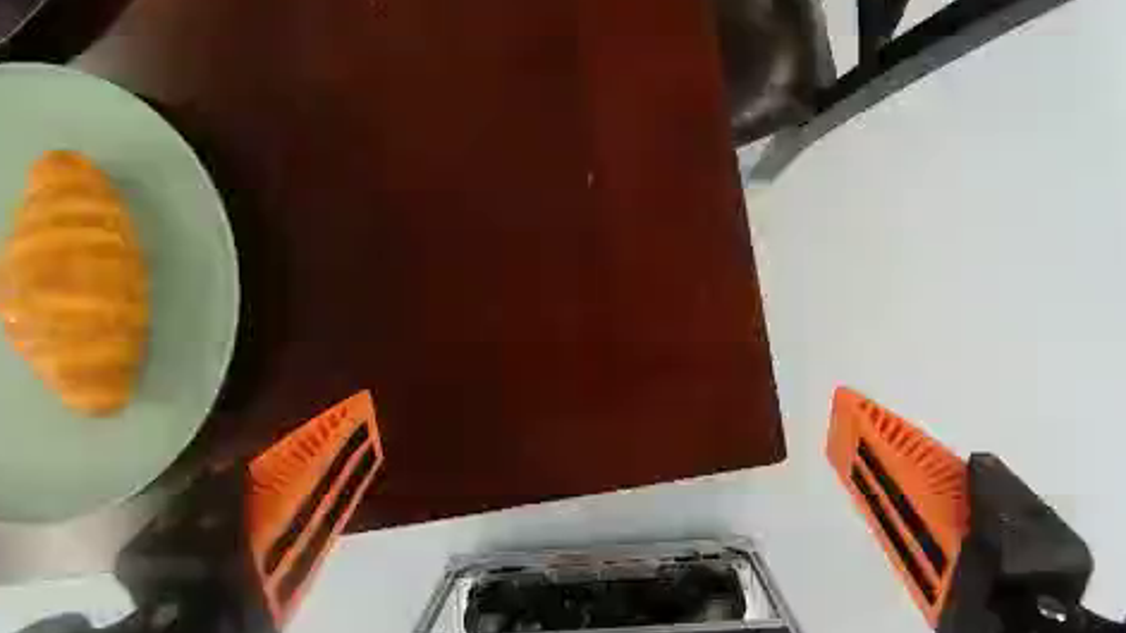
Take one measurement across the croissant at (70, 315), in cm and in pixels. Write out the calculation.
Physical span ≈ 13.3 cm
Opposite edges: (70, 154), (70, 407)
Span in pixels = 407 - 154 = 253 px
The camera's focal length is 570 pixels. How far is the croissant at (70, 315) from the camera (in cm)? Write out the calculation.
Depth = focal length * physical span / span in pixels = 570 * 13.3 / 253 = 30.0 cm
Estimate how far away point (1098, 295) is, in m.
1.026
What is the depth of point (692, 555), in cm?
101.9
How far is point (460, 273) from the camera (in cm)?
31.9
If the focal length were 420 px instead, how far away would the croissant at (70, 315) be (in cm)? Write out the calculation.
Depth = focal length * physical span / span in pixels = 420 * 13.3 / 253 = 22.1 cm
